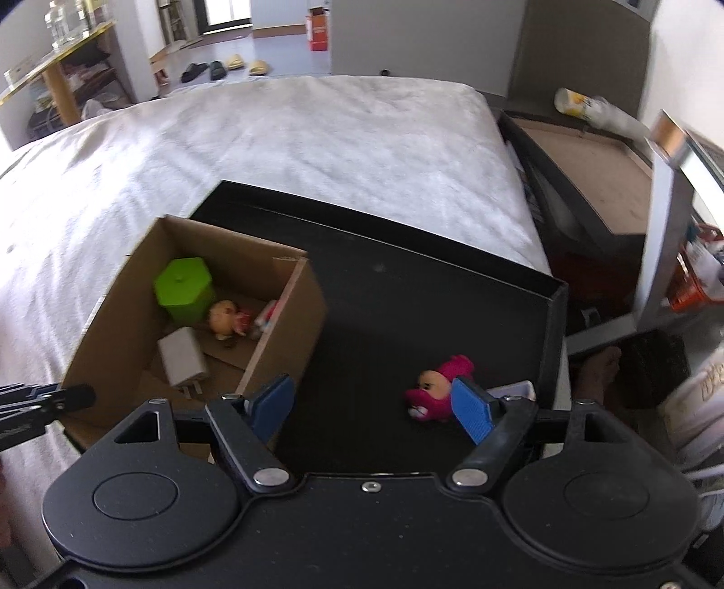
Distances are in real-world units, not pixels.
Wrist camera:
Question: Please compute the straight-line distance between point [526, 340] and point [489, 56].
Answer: approx. 119.5 cm

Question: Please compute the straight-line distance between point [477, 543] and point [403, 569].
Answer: approx. 1.3 cm

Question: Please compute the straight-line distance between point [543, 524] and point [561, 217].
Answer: approx. 48.0 cm

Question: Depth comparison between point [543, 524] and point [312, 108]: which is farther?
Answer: point [312, 108]

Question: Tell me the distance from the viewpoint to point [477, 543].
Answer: approx. 4.2 cm

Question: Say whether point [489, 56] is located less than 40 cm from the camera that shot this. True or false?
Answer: false

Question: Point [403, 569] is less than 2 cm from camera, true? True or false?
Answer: false

